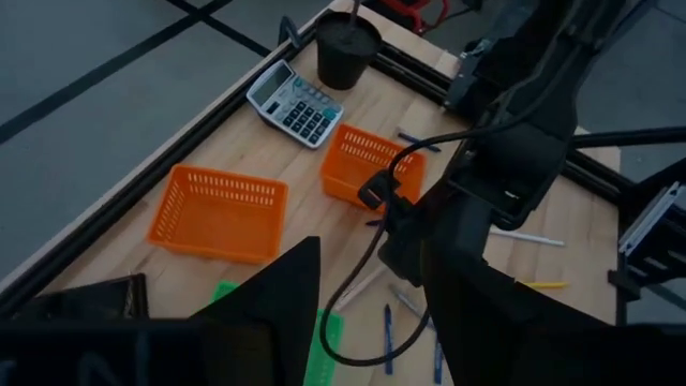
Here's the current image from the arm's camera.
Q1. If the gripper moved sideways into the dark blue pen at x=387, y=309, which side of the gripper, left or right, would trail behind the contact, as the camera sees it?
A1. Left

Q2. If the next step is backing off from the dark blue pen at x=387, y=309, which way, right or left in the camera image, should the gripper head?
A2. Left

